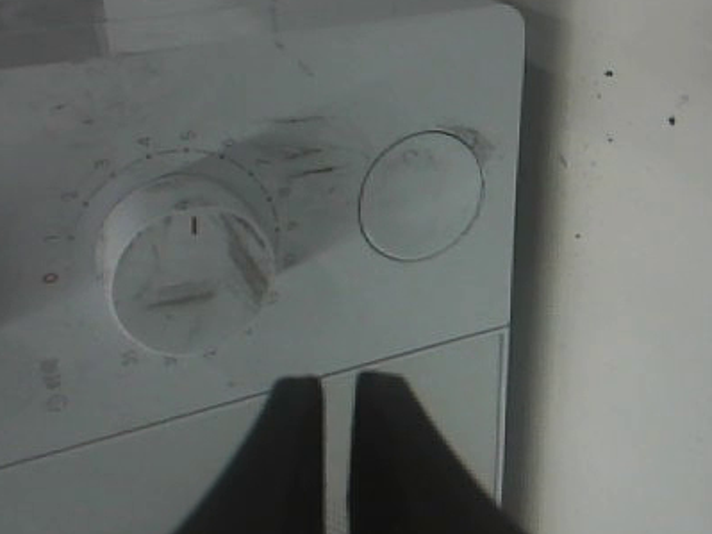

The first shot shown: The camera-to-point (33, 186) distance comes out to 7.3 in.
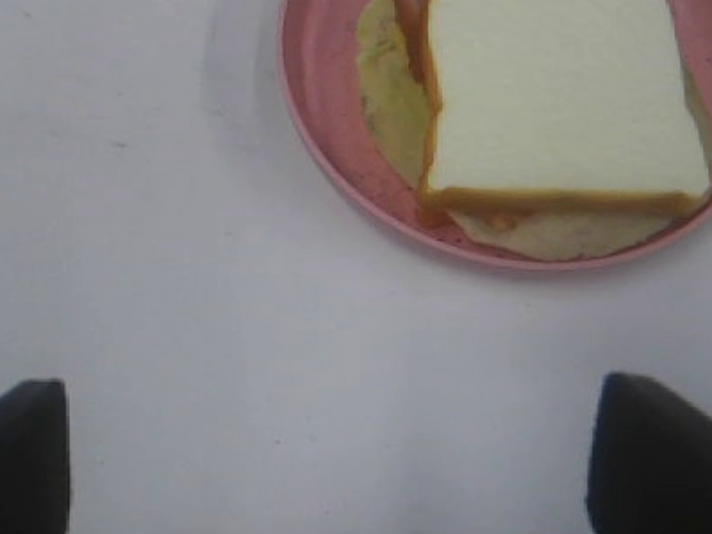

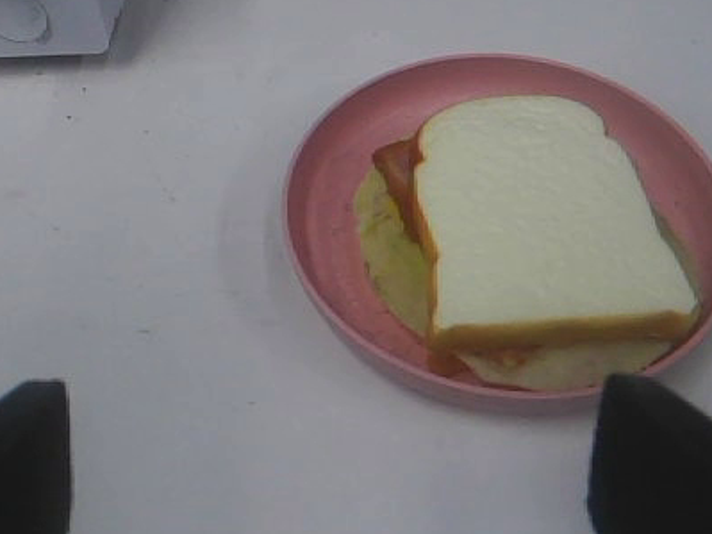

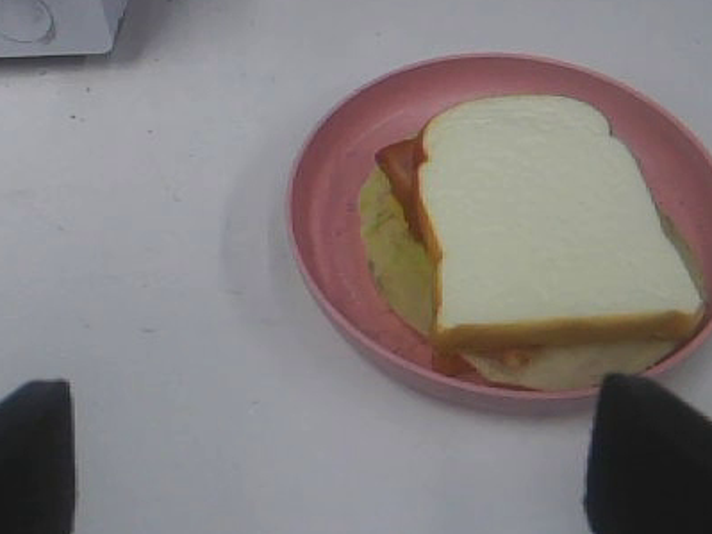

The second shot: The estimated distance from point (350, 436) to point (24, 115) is 7.9 in.
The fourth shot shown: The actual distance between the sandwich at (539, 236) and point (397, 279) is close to 2.7 in.
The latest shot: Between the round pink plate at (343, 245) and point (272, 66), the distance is 5.9 in.
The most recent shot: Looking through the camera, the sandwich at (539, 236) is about 15.2 in away.
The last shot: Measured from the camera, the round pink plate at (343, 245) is 17.2 in away.
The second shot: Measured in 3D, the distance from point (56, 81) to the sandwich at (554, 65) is 8.6 in.
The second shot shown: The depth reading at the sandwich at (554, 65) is 13.9 in.
